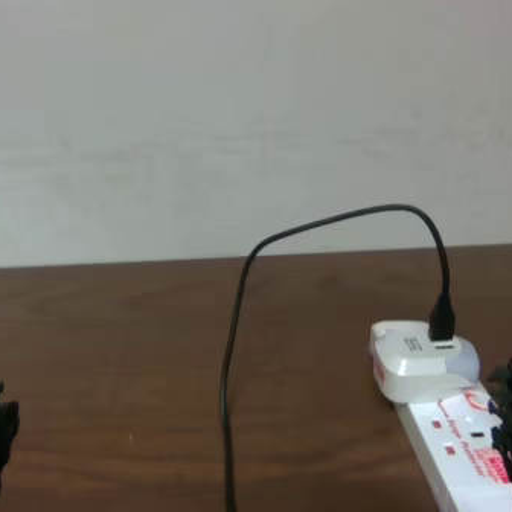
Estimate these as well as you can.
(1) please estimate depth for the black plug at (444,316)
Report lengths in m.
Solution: It's roughly 0.356 m from the lens.
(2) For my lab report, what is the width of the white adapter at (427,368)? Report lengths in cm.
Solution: I'd put it at 7.1 cm.
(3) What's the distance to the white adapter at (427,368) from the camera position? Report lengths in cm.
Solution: Around 33.5 cm.
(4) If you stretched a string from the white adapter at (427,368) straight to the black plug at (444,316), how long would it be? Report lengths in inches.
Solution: Somewhere around 1.7 in.
